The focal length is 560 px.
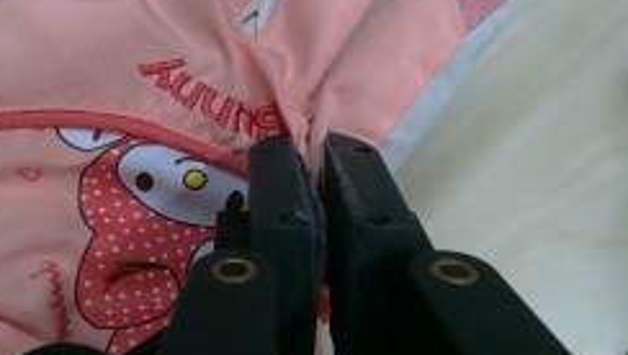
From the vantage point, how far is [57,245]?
11.5cm

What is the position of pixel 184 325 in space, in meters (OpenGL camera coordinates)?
(-0.014, -0.016, -0.061)

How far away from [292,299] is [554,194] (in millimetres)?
107

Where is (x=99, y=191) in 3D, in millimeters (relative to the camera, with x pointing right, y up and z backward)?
(-49, -3, -123)

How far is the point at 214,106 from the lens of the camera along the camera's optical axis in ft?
0.448

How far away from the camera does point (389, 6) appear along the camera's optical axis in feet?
0.447

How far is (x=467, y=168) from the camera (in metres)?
0.160

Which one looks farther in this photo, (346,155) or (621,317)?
(621,317)

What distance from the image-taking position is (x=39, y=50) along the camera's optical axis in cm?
13.3

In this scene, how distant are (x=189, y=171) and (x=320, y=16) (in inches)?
1.93

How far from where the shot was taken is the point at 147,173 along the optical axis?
127 millimetres

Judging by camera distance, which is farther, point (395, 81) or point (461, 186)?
point (461, 186)

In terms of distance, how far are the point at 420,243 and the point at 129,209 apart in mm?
70

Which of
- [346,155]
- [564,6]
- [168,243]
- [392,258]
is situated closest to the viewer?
[392,258]

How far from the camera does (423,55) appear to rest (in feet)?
0.435

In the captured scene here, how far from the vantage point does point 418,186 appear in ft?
0.510

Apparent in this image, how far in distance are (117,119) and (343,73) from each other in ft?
0.182

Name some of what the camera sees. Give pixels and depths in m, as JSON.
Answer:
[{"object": "pink cartoon glove", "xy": [140, 135], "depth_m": 0.130}]
